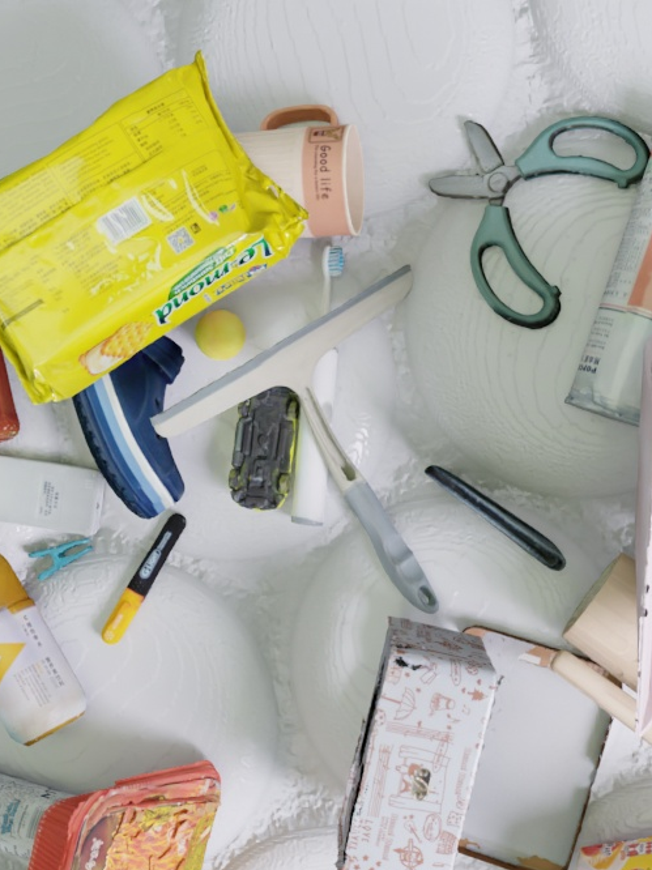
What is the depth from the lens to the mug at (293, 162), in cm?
92.4
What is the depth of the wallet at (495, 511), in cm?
89.4
